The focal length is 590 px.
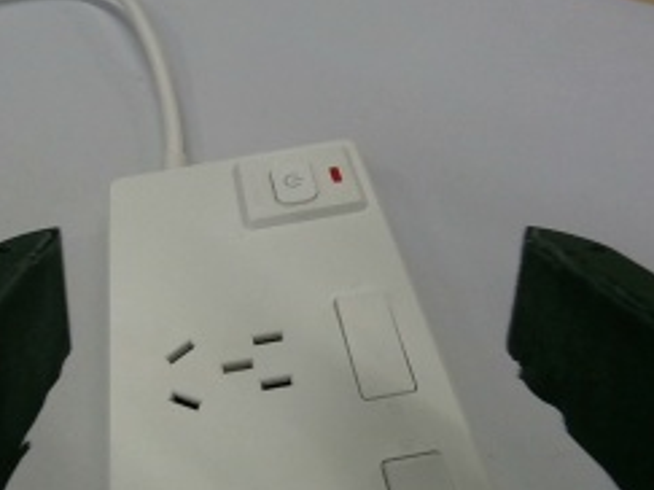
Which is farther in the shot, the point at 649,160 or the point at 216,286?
the point at 649,160

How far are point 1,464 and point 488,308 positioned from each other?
0.151 metres

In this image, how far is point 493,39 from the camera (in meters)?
0.276

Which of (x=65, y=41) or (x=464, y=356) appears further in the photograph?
(x=65, y=41)

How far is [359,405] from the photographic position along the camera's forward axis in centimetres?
14.4

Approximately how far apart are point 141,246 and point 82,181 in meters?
0.068

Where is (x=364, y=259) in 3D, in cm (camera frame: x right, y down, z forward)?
(1.0, 0.4, 17.0)

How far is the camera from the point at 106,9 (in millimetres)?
297

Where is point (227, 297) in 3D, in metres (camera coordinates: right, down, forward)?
(-0.028, 0.015, 0.162)

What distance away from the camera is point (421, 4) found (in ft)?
0.965

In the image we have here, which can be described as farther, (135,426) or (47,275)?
(135,426)

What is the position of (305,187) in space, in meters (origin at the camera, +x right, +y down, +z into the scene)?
(-0.007, -0.018, 0.184)

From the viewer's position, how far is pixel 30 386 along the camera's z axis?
78mm

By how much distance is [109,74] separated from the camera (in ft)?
0.862

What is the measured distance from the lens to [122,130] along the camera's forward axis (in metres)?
0.238

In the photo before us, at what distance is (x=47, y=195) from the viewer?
0.708 feet

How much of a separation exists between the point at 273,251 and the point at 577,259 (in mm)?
96

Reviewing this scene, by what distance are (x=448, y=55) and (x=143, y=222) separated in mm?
163

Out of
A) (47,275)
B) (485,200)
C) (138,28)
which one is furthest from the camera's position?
(138,28)

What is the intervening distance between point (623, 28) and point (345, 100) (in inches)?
5.22

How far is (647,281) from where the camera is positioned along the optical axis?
0.085 metres

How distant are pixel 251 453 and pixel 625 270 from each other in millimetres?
88

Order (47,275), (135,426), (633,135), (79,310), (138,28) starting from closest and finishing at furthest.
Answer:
(47,275), (135,426), (79,310), (633,135), (138,28)
